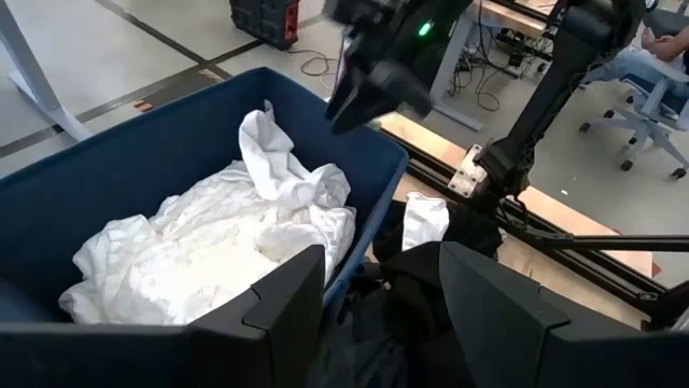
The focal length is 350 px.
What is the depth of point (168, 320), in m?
0.349
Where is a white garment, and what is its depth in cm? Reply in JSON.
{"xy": [426, 215], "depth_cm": 62.5}
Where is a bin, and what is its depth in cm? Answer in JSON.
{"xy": [106, 181], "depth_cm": 38.3}
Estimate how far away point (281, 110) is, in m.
0.512
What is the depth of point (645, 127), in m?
2.500
